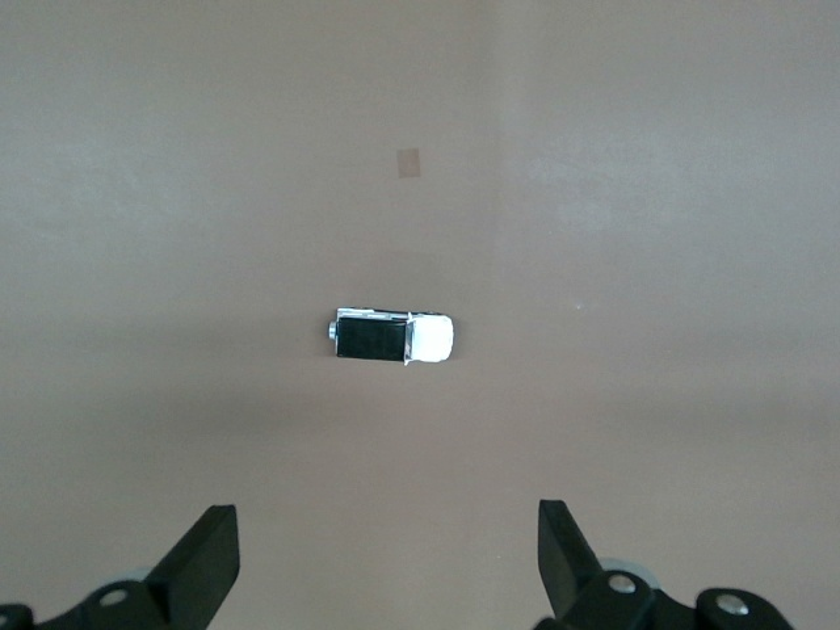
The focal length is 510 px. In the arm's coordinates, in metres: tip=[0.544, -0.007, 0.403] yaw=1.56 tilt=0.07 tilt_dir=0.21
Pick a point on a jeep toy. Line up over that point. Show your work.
Jeep toy: at (390, 337)
Spot straight below the gripper: (408, 325)
Gap right in the picture ≈ -0.020 m
Gap up in the picture ≈ -0.012 m
Picture right, in the arm's axes = (cos(yaw), sin(yaw)) = (cos(1.56), sin(1.56)) = (0.011, 1.000)
Picture up, in the arm's axes = (-sin(yaw), cos(yaw)) = (-1.000, 0.011)
Move = gap right × picture right + gap up × picture up = -0.020 × (0.011, 1.000) + (-0.012) × (-1.000, 0.011) = (0.012, -0.020) m
New position = tip + move = (0.544, -0.007) + (0.012, -0.020) = (0.556, -0.027) m
Length of the move = √(0.012² + (-0.020)²) = 0.023 m
Already lined up (within 0.02 m)? 0.023 ≥ 0.02, so no
